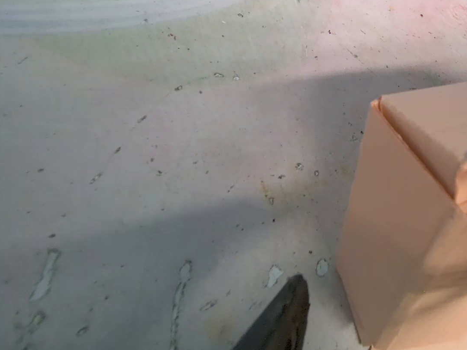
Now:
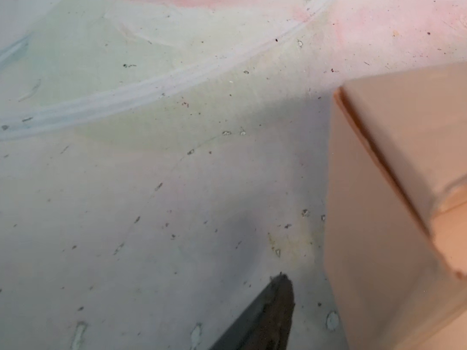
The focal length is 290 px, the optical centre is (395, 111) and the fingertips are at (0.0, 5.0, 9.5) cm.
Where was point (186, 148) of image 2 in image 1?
[173, 83]
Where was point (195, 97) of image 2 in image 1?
[183, 31]
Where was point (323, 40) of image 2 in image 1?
out of view
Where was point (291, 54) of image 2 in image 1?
[288, 7]
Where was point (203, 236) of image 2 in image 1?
[193, 176]
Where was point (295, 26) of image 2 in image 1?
out of view
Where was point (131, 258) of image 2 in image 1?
[111, 189]
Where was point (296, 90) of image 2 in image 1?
[293, 45]
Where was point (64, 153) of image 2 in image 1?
[23, 64]
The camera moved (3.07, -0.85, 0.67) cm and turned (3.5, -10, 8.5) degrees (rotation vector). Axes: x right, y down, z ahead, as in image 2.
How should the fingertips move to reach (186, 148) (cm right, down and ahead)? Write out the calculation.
Match in image 1: (173, 83)
Lens distortion: small
With the camera's turn undone = (173, 83) rotated by (-3.5, 10, -8.5) degrees = (244, 129)
Shift in x = 244 − 186 = 58 px
Pixels from centre = 244 − 395 = -151 px
Depth = (focal length × move right − pixels from centre × move ahead) ÷ shift = (290 × 3.07 − (-151) × 0.67) ÷ 58 = (890.3 − (-101.17)) ÷ 58 = 991.47 ÷ 58 = 17.1 cm
Right of the camera ≈ -12.3 cm
Down from the camera ≈ 2.0 cm
From the fingertips = (right, down, depth) − fingertips = (-12.3, 2.0, 17.1) − (0.0, 5.0, 9.5) = (-12.3, -3.0, 7.6) cm
If I closed now, would that point be between the fingertips? no
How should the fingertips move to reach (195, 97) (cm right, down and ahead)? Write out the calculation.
Match in image 1: (183, 31)
Lens distortion: small
With the camera's turn undone = (183, 31) rotated by (-3.5, 10, -8.5) degrees = (247, 82)
Shift in x = 247 − 195 = 52 px
Pixels from centre = 247 − 395 = -148 px
Depth = (focal length × move right − pixels from centre × move ahead) ÷ shift = (290 × 3.07 − (-148) × 0.67) ÷ 52 = (890.3 − (-99.16)) ÷ 52 = 989.46 ÷ 52 = 19.0 cm
Right of the camera = (x − centre x) × depth ÷ focal length = (195 − 395) × 19.0 ÷ 290 = -13.1 cm
Down from the camera = (y − centre y) × depth ÷ focal length = (97 − 111) × 19.0 ÷ 290 = -0.9 cm
From the fingertips = (right, down, depth) − fingertips = (-13.1, -0.9, 19.0) − (0.0, 5.0, 9.5) = (-13.1, -5.9, 9.5) cm
If I closed now, would that point be between the fingertips? no
